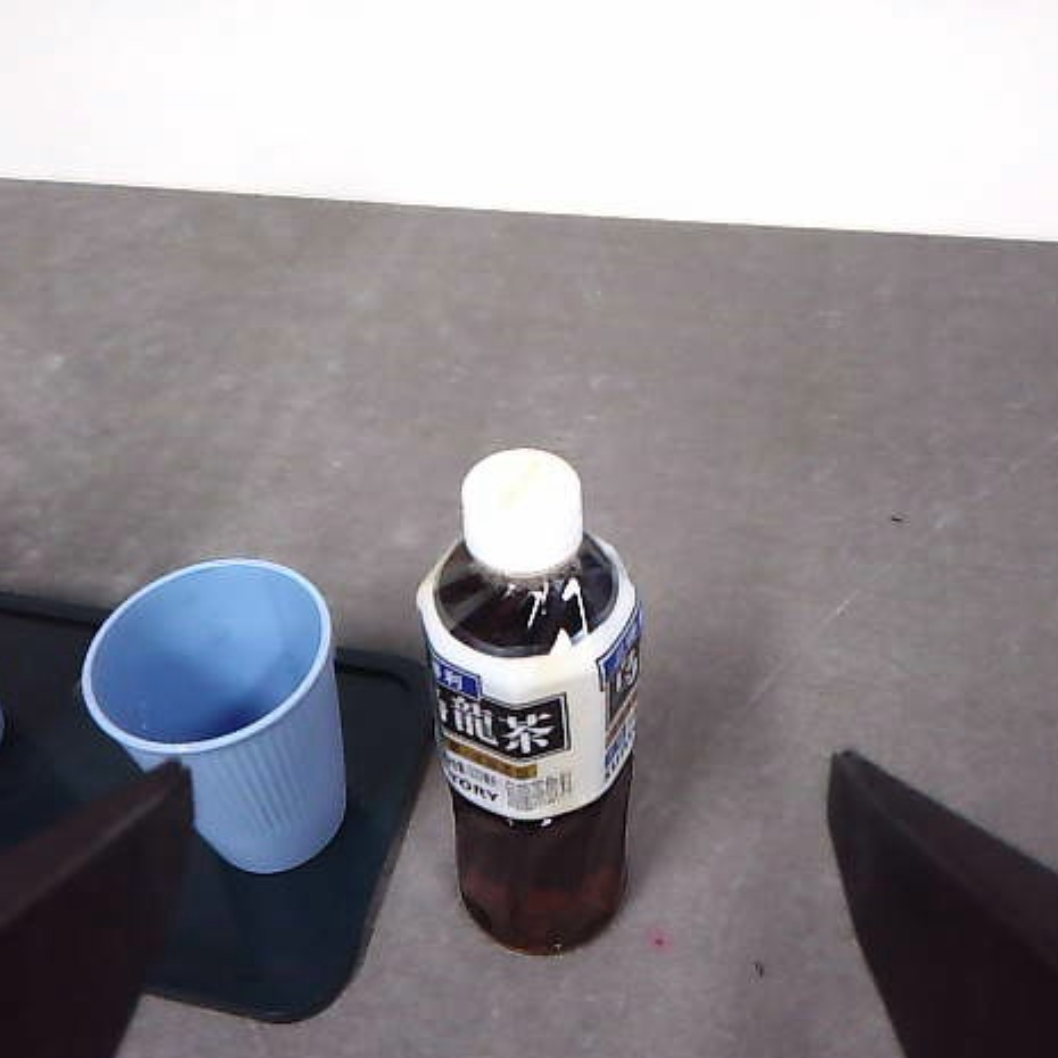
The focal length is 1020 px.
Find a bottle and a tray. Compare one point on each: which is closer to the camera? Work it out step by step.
Bottle: pixel (529, 608), depth ≈ 26.2 cm
Tray: pixel (260, 945), depth ≈ 38.0 cm
Compare the depths: 26.2 < 38.0
Closer to the camera: bottle
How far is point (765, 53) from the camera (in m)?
0.643
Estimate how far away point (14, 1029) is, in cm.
8.7
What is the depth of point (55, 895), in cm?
9.2
